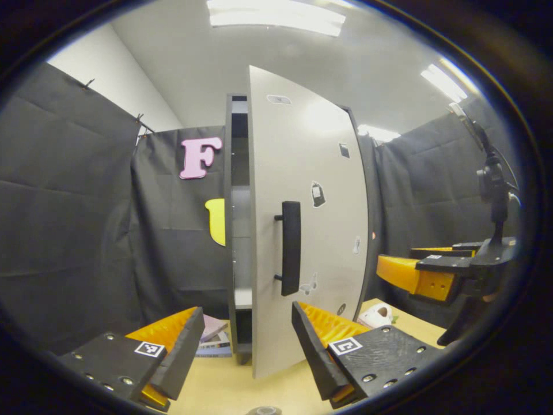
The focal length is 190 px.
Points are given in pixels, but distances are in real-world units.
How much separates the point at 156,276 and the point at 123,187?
2.255 feet

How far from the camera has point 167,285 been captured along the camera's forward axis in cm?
88.1

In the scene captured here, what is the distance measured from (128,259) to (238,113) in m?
1.052

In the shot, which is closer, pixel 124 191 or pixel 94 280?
pixel 94 280

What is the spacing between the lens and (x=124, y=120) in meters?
0.842

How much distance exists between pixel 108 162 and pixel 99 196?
25.6 centimetres

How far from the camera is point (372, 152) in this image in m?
1.326

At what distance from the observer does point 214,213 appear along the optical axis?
3.500ft

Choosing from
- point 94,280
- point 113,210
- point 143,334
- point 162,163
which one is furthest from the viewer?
point 162,163

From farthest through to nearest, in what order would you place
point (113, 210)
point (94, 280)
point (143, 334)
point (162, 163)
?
1. point (162, 163)
2. point (113, 210)
3. point (94, 280)
4. point (143, 334)

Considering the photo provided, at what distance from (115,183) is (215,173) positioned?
0.653 metres

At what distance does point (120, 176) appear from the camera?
0.825 m

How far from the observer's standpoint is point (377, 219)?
1253mm

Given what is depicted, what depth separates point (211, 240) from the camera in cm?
101.4

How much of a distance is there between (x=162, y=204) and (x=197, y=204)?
0.228 meters

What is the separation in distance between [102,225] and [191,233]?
53.0 centimetres

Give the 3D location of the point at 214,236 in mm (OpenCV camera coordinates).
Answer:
(-366, 199, 1043)

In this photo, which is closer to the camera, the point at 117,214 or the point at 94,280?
the point at 94,280

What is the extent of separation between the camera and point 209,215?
105.6cm

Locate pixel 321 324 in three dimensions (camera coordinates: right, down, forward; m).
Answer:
(0.035, 0.086, 0.097)

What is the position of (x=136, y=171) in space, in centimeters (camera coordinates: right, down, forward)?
(-90.8, -28.4, 94.1)

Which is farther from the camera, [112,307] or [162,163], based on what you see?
[162,163]

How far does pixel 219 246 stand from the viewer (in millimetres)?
1021
